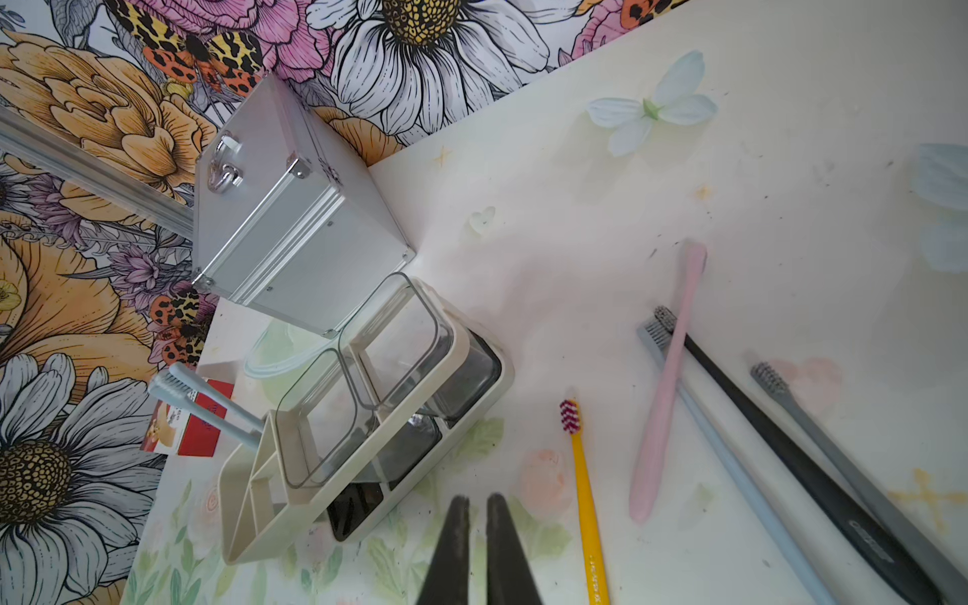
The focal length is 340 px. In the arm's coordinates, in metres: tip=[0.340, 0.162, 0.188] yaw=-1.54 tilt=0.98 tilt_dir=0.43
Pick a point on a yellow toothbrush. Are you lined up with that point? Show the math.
Yellow toothbrush: at (587, 497)
Where the gripper would land, going straight down: (605, 487)
Error right in the picture ≈ -0.012 m
Error up in the picture ≈ -0.006 m
Picture right, in the arm's axes = (cos(yaw), sin(yaw)) = (cos(-1.54), sin(-1.54)) = (0.031, -1.000)
Picture up, in the arm's axes = (-sin(yaw), cos(yaw)) = (1.000, 0.031)
Move = error right × picture right + error up × picture up = -0.012 × (0.031, -1.000) + (-0.006) × (1.000, 0.031) = (-0.006, 0.012) m
Goal = tip + move = (0.340, 0.162) + (-0.006, 0.012) = (0.334, 0.174) m
Distance to move = √((-0.006)² + 0.012²) = 0.013 m
Lined up (within 0.02 m)? 0.013 < 0.02, so yes
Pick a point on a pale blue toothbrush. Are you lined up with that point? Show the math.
Pale blue toothbrush: at (732, 471)
Where the gripper would land, going straight down: (605, 487)
Error right in the picture ≈ 0.076 m
Error up in the picture ≈ 0.011 m
Picture right, in the arm's axes = (cos(yaw), sin(yaw)) = (cos(-1.54), sin(-1.54)) = (0.031, -1.000)
Picture up, in the arm's axes = (-sin(yaw), cos(yaw)) = (1.000, 0.031)
Move = error right × picture right + error up × picture up = 0.076 × (0.031, -1.000) + 0.011 × (1.000, 0.031) = (0.013, -0.076) m
Goal = tip + move = (0.340, 0.162) + (0.013, -0.076) = (0.353, 0.086) m
Distance to move = √(0.013² + (-0.076)²) = 0.077 m
Lined up (within 0.02 m)? 0.077 ≥ 0.02, so no
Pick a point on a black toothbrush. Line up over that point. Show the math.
Black toothbrush: at (786, 449)
Where the gripper would land, going straight down: (605, 487)
Error right in the picture ≈ 0.106 m
Error up in the picture ≈ 0.022 m
Picture right, in the arm's axes = (cos(yaw), sin(yaw)) = (cos(-1.54), sin(-1.54)) = (0.031, -1.000)
Picture up, in the arm's axes = (-sin(yaw), cos(yaw)) = (1.000, 0.031)
Move = error right × picture right + error up × picture up = 0.106 × (0.031, -1.000) + 0.022 × (1.000, 0.031) = (0.025, -0.105) m
Goal = tip + move = (0.340, 0.162) + (0.025, -0.105) = (0.365, 0.057) m
Distance to move = √(0.025² + (-0.105)²) = 0.108 m
Lined up before moving (within 0.02 m)? 0.108 ≥ 0.02, so no
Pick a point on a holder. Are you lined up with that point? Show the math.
Holder: at (246, 503)
Where the gripper would land, going straight down: (605, 487)
Error right in the picture ≈ -0.236 m
Error up in the picture ≈ -0.013 m
Picture right, in the arm's axes = (cos(yaw), sin(yaw)) = (cos(-1.54), sin(-1.54)) = (0.031, -1.000)
Picture up, in the arm's axes = (-sin(yaw), cos(yaw)) = (1.000, 0.031)
Move = error right × picture right + error up × picture up = -0.236 × (0.031, -1.000) + (-0.013) × (1.000, 0.031) = (-0.020, 0.236) m
Goal = tip + move = (0.340, 0.162) + (-0.020, 0.236) = (0.320, 0.398) m
Distance to move = √((-0.020)² + 0.236²) = 0.237 m
Lined up (within 0.02 m)? 0.237 ≥ 0.02, so no
